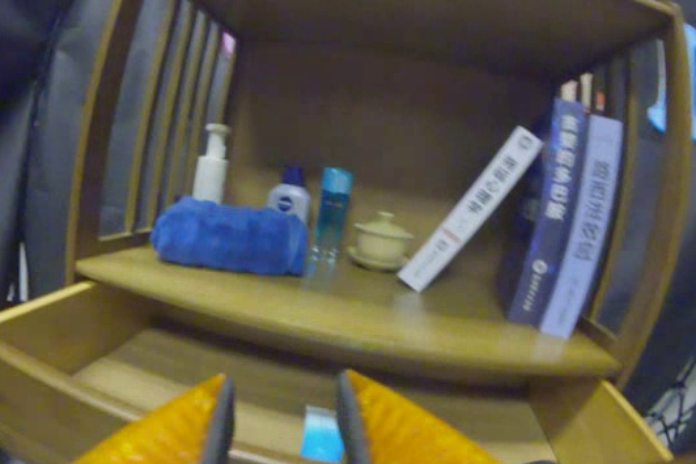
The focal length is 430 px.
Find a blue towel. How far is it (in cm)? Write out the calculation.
Position in the image: (217, 235)
Edge pixels: (154, 227), (307, 247)
Apparent span = sqrt((307 - 154)**2 + (247 - 227)**2) = 154 px
Physical span ~ 16.7 cm
Distance from the camera = focal length * physical span / apparent span = 430 * 16.7 / 154 = 46.6 cm
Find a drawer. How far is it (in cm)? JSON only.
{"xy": [84, 331], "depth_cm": 38.3}
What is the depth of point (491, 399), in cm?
42.1
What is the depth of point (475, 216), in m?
0.452
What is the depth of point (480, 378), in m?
0.453
